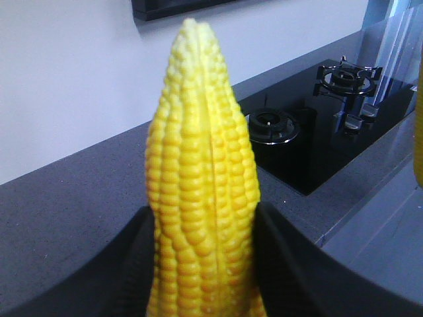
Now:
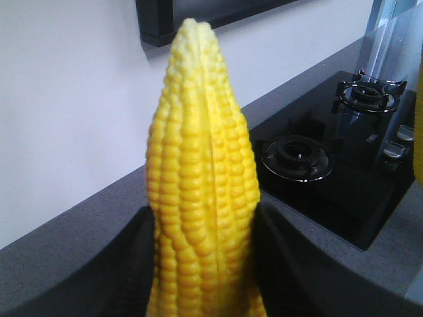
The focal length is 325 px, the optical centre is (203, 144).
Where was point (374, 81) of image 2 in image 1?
[352, 67]
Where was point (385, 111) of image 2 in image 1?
[360, 93]
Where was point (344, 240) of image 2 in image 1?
[289, 186]
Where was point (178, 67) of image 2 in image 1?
moved
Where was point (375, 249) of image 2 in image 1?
[314, 194]
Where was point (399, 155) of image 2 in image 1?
[357, 127]
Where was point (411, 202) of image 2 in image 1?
[358, 163]
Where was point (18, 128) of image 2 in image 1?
[31, 80]
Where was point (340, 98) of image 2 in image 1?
[321, 81]
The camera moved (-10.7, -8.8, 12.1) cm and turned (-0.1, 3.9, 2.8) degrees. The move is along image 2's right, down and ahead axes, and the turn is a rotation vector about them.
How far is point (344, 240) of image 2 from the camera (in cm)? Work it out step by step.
Match in image 1: (289, 186)
Lens distortion: small
With the camera's turn undone = (289, 186) rotated by (0.1, -3.9, -2.8) degrees = (268, 181)
Shift in x = 268 − 344 = -76 px
Pixels from centre = 268 − 203 = 65 px
Depth = (focal length × move right − pixels from centre × move ahead) / shift = (325 × (-10.7) − 65 × 12.1) / (-76) = (-3477.5 − 786.5) / (-76) = -4264 / (-76) = 56.1 cm
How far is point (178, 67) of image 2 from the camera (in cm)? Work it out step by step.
Match in image 1: it moved, so can't triangulate
Depth ≈ 10.3 cm
